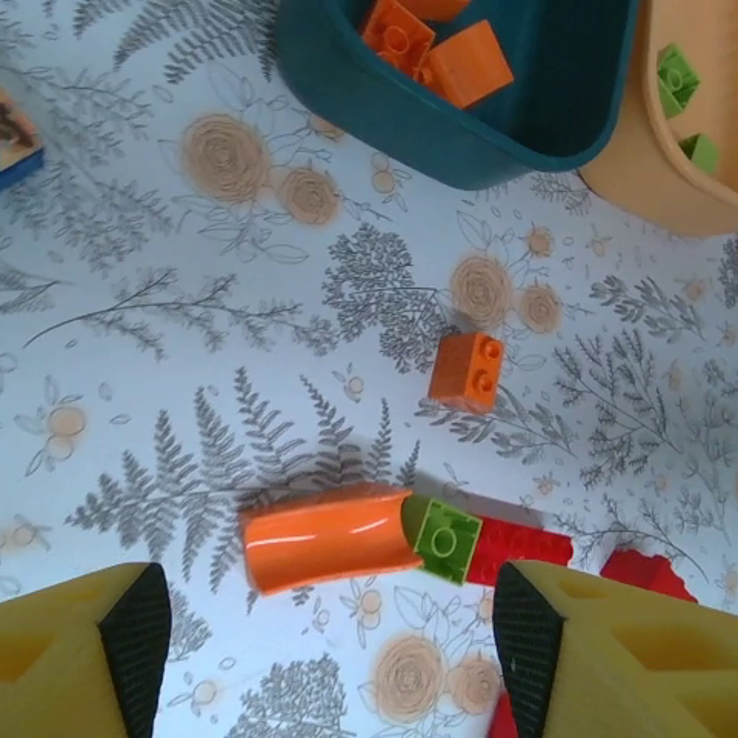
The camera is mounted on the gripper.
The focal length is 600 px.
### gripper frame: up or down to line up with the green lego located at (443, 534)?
down

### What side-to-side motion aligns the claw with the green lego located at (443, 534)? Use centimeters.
right 5.4 cm

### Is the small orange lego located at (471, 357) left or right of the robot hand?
right

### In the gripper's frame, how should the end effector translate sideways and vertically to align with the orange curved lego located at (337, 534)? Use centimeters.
right 0.5 cm and down 9.6 cm

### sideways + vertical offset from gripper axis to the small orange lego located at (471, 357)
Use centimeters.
right 6.7 cm and down 4.3 cm

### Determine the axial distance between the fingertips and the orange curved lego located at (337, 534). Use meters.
0.122 m

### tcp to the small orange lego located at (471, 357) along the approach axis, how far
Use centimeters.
18.1 cm

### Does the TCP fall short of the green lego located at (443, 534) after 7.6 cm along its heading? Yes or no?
yes

